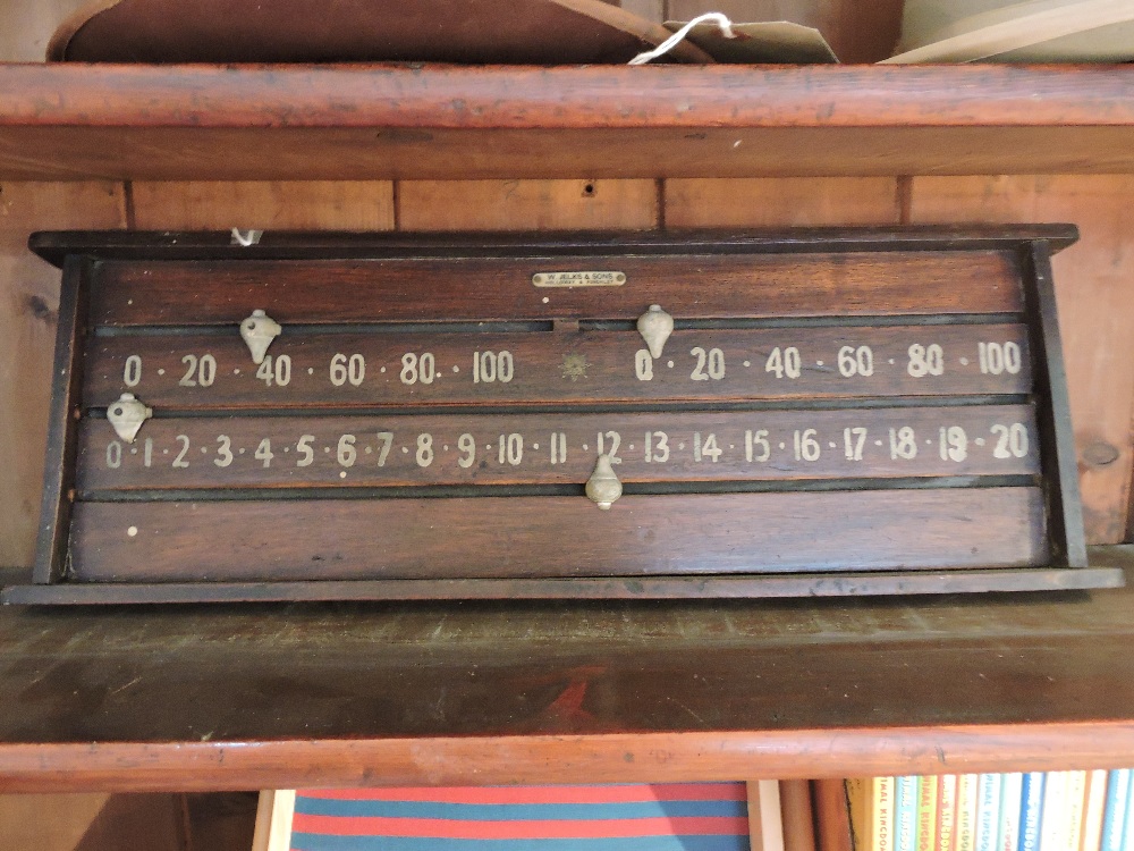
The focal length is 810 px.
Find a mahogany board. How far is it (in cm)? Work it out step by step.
Pixel: (546, 393)
Opposite edges: (61, 424), (1061, 416)
Apparent size = √((1061 - 61)² + (424 - 416)²) = 1000 px
Physical size ≈ 58.0 cm
Distance from the camera = focal length × physical size / apparent size = 810 × 58.0 / 1000 = 47.0 cm
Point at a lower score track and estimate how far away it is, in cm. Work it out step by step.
Pixel: (555, 445)
Opposite edges: (78, 458), (1038, 438)
Apparent size = √((1038 - 78)² + (458 - 438)²) = 960 px
Physical size ≈ 55.4 cm
Distance from the camera = focal length × physical size / apparent size = 810 × 55.4 / 960 = 46.7 cm
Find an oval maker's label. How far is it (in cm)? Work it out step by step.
Pixel: (578, 279)
Opposite edges: (532, 279), (625, 279)
Apparent size = 625 - 532 = 93 px
Physical size ≈ 5.5 cm
Distance from the camera = focal length × physical size / apparent size = 810 × 5.5 / 93 = 47.9 cm
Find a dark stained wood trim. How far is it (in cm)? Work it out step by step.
Pixel: (529, 239)
Opposite edges: (28, 239), (1076, 239)
Apparent size = 1076 - 28 = 1048 px
Physical size ≈ 61.1 cm
Distance from the camera = focal length × physical size / apparent size = 810 × 61.1 / 1048 = 47.2 cm
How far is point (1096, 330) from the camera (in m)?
0.542
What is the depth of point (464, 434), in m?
0.466
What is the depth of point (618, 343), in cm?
47.3
